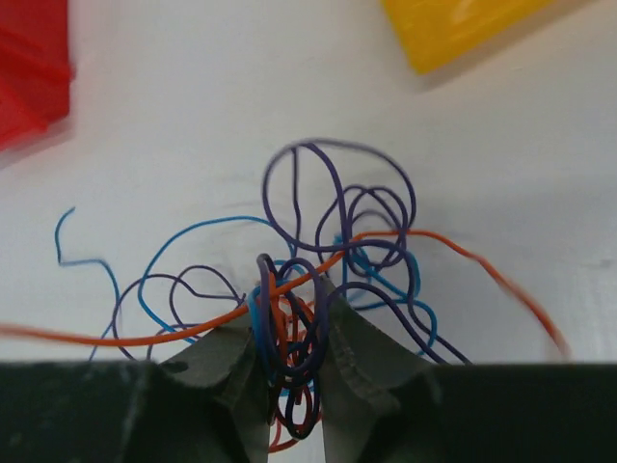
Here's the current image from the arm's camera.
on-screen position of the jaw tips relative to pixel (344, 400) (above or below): above
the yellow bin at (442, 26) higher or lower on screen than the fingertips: higher
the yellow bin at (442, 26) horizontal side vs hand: right
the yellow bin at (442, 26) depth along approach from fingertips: 0.09 metres
